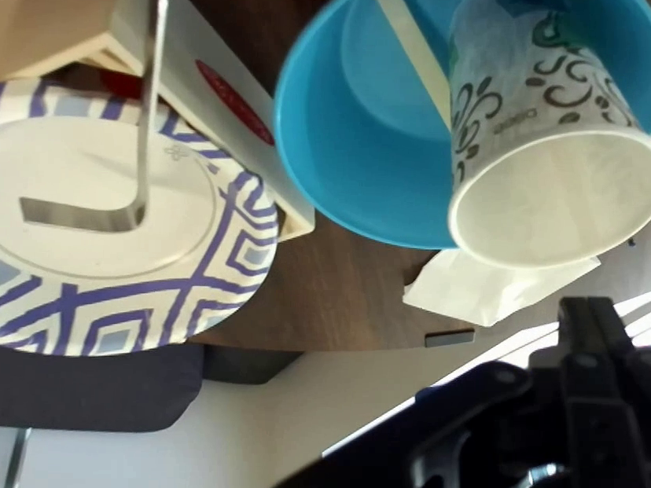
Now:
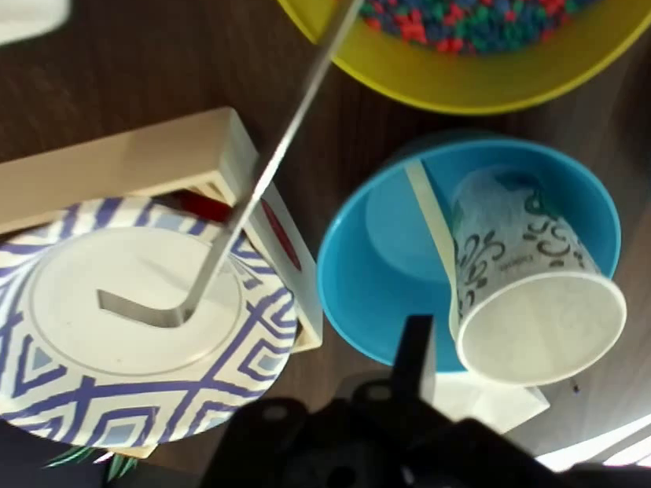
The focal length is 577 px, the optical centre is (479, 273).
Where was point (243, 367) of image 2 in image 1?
[230, 261]
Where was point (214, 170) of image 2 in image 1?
[104, 33]
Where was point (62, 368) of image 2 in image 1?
[35, 279]
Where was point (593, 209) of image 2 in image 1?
[631, 28]
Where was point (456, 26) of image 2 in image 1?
out of view
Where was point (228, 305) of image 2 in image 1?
[200, 192]
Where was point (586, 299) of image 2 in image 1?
[623, 154]
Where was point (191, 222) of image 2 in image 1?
[101, 104]
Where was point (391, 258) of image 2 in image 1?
[387, 117]
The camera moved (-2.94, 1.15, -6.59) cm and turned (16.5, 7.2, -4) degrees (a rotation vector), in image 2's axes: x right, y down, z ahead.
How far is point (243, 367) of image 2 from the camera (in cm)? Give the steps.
In image 1: (230, 261)
Lens distortion: small
Corrected for the turn = (230, 261) rotated by (-16.5, -7.2, 4) degrees = (123, 414)
Shift in x = 123 - 243 = -120 px
Pixels from centre = 123 - 479 = -356 px
Depth = (focal length * move right - pixels from centre * move ahead) / shift = (577 * (-2.94) - (-356) * (-6.59)) / (-120) = (-1696.38 - 2346.04) / (-120) = -4042.42 / (-120) = 33.7 cm
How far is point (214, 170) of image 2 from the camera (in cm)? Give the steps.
In image 1: (104, 33)
Lens distortion: small
Corrected for the turn = (104, 33) rotated by (-16.5, -7.2, 4) degrees = (42, 171)
Shift in x = 42 - 214 = -172 px
Pixels from centre = 42 - 479 = -437 px
Depth = (focal length * move right - pixels from centre * move ahead) / shift = (577 * (-2.94) - (-437) * (-6.59)) / (-172) = (-1696.38 - 2879.83) / (-172) = -4576.21 / (-172) = 26.6 cm
